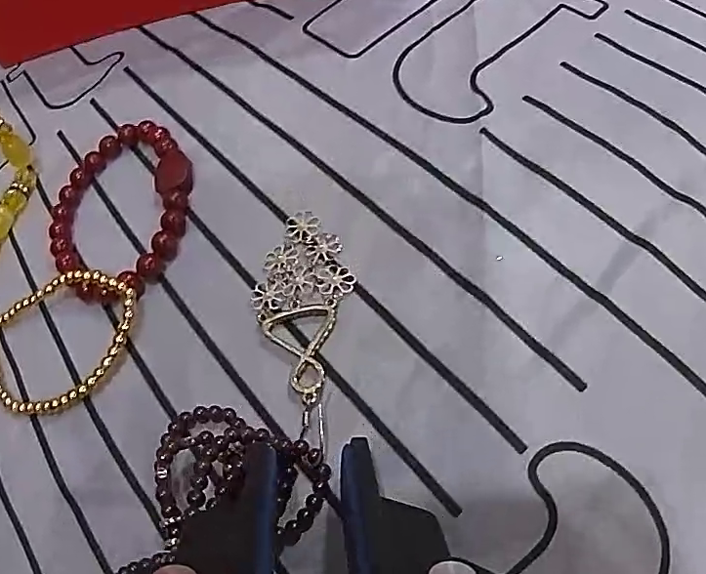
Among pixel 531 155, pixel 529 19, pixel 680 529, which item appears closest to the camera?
pixel 680 529

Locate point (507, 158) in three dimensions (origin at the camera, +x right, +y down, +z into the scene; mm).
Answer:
(41, -34, 155)

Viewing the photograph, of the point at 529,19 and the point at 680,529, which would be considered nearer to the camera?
the point at 680,529

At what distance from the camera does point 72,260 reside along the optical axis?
175 mm

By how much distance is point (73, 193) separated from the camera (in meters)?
0.191

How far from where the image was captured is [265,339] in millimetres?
148

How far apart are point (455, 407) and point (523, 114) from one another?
3.36 inches

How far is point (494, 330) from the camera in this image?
5.26 inches

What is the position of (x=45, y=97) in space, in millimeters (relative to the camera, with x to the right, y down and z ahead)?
(-134, -86, 235)

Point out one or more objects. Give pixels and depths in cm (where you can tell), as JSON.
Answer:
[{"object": "dark purple bead bracelet", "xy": [205, 460]}, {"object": "gold bead bracelet", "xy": [63, 355]}, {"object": "red bead bracelet", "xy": [122, 209]}, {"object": "silver flower pendant", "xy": [308, 282], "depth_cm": 15.3}]

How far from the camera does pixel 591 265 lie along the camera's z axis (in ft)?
0.442

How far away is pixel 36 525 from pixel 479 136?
16.0 centimetres

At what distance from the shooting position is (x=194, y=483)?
12.8cm

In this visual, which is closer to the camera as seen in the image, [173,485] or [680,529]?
[680,529]

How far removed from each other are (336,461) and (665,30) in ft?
0.535

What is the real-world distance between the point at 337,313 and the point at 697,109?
0.383ft

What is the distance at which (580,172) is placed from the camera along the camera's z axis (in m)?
0.147

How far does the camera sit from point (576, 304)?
0.131 m
